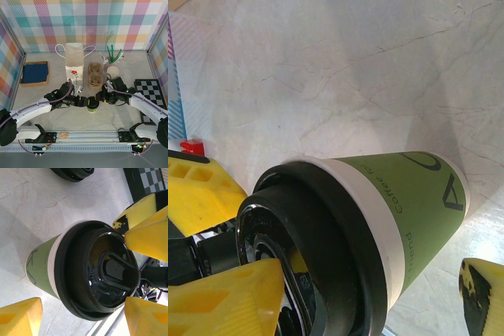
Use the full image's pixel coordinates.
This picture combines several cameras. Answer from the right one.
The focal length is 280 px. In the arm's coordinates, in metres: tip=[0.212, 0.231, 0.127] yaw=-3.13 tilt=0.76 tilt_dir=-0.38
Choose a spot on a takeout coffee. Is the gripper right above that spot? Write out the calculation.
Takeout coffee: at (419, 203)
Spot straight below the gripper: (370, 272)
Gap right in the picture: about -0.008 m, after correcting for the viewing angle (in raw pixels, the point is right of the landing spot)
Gap up in the picture: about 0.012 m
Picture right, in the arm's axes = (cos(yaw), sin(yaw)) = (cos(-3.13), sin(-3.13)) = (-1.000, -0.012)
Picture up, in the arm's axes = (-sin(yaw), cos(yaw)) = (0.012, -1.000)
Move = gap right * picture right + gap up * picture up = -0.008 * (-1.000, -0.012) + 0.012 * (0.012, -1.000) = (0.008, -0.012) m
Goal = tip + move = (0.212, 0.231) + (0.008, -0.012) = (0.220, 0.219) m
Length of the move = sqrt(0.008^2 + (-0.012)^2) = 0.014 m
Lined up (within 0.02 m)? 0.014 < 0.02, so yes
